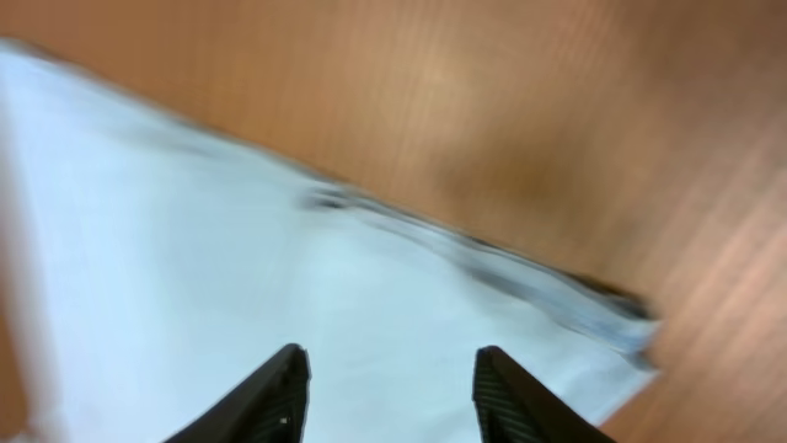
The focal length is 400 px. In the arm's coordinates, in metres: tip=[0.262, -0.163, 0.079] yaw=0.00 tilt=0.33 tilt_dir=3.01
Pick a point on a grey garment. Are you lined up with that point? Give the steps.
Grey garment: at (214, 256)
Spot straight below the gripper: (457, 227)
Error right in the picture ≈ -0.140 m
Error up in the picture ≈ -0.039 m
Picture right, in the arm's axes = (cos(yaw), sin(yaw)) = (cos(0.00), sin(0.00)) = (1.000, 0.000)
Picture up, in the arm's axes = (-sin(yaw), cos(yaw)) = (0.000, 1.000)
Move = error right × picture right + error up × picture up = -0.140 × (1.000, 0.000) + (-0.039) × (0.000, 1.000) = (-0.140, -0.039) m
Goal = tip + move = (0.262, -0.163) + (-0.140, -0.039) = (0.122, -0.202) m
Distance to move = √((-0.140)² + (-0.039)²) = 0.145 m
Lined up (within 0.02 m)? 0.145 ≥ 0.02, so no
